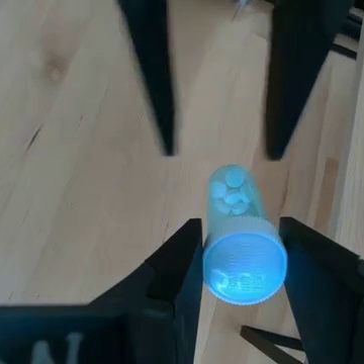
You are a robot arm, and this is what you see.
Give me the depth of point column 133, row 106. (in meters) 0.387
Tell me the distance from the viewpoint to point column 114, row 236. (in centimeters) 35.5
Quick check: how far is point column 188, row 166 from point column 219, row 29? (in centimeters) 19.4
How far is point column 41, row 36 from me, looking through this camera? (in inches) 15.4
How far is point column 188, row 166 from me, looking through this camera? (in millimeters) 381
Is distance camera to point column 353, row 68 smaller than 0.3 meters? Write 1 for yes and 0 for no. 0
